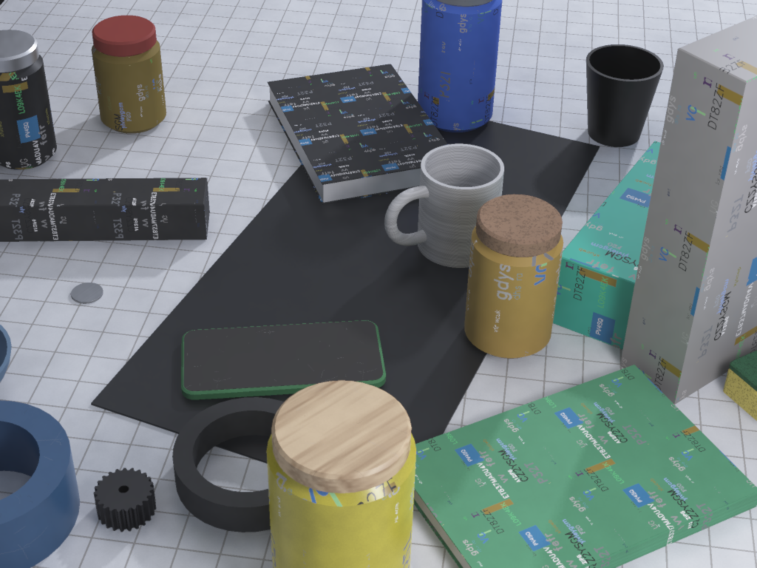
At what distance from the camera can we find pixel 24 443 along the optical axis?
84.7cm

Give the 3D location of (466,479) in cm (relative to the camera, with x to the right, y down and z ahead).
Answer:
(5.9, 13.1, 85.0)

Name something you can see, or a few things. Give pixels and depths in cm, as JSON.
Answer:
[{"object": "jar", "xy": [129, 74], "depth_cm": 117.2}, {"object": "cup", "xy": [618, 97], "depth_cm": 117.3}]

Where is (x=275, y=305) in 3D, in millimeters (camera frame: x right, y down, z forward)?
(-82, 17, 1014)

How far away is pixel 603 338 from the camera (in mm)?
986

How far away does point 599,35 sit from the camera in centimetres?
139.5

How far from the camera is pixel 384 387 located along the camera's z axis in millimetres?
941

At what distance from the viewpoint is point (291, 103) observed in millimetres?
1220

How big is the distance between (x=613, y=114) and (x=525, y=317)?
0.329 meters

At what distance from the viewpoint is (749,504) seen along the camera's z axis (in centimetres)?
85.0

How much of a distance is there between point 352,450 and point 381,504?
0.115 feet

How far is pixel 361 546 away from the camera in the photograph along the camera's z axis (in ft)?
2.414

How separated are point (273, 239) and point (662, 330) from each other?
0.346 metres

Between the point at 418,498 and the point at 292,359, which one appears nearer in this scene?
the point at 418,498

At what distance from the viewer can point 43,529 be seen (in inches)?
31.43

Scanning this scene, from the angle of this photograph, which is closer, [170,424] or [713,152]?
[713,152]

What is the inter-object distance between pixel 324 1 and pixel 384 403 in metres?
0.803

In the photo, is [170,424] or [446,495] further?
[170,424]
